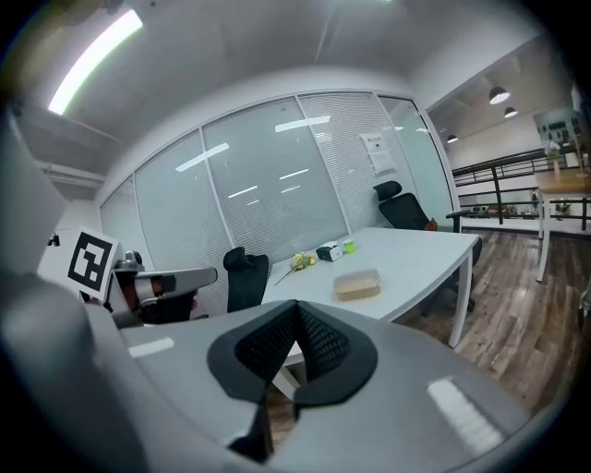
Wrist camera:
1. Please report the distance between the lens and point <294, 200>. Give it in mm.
Roughly 1256 millimetres.
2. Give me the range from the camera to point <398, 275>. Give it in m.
Estimated at 0.432 metres.
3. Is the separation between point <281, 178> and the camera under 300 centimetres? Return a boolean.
true
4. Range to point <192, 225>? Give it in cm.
The camera is 118.3 centimetres from point <192, 225>.
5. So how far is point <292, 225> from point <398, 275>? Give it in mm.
roughly 961 millimetres
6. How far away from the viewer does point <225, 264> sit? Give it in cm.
Looks like 106.3 centimetres.
